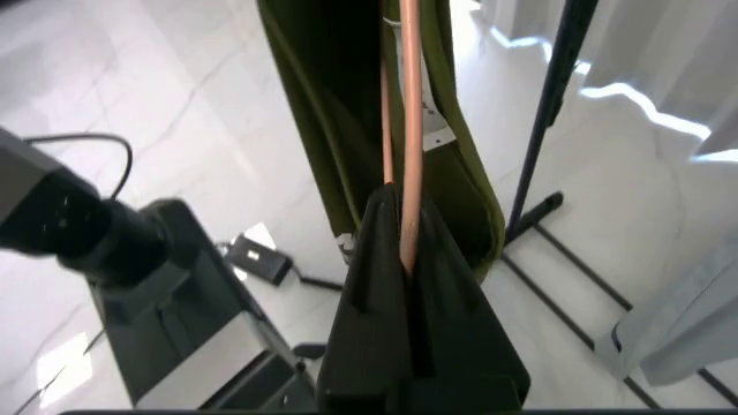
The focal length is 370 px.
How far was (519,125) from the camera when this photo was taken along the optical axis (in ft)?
4.336

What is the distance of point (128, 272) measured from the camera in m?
0.408

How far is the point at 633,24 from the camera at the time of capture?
114.0cm

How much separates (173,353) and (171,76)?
180.2cm

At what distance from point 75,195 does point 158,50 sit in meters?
2.002

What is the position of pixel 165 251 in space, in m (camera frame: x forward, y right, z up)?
(0.435, -0.237, -0.053)

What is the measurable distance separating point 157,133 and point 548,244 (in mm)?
1612

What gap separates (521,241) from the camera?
1.101 m

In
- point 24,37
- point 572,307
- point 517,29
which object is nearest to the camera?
point 572,307

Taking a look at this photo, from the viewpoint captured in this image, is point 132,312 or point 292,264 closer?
point 132,312

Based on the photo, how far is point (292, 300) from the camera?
1.126 m

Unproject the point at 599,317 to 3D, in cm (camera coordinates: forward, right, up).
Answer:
(95.8, 60.3, -28.7)

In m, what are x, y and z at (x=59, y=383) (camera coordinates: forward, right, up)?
(1.082, -0.909, -0.521)

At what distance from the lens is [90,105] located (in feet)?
6.060

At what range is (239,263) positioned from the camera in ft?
3.868

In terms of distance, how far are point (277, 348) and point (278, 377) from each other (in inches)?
1.08

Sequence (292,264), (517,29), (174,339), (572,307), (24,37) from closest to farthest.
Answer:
1. (174,339)
2. (572,307)
3. (292,264)
4. (517,29)
5. (24,37)

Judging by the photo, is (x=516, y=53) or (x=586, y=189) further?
(x=516, y=53)

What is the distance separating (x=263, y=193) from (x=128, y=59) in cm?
133.6

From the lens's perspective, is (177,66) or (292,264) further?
(177,66)

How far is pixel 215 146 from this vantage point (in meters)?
1.511

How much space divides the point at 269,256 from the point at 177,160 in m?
0.684

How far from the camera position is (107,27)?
86.86 inches
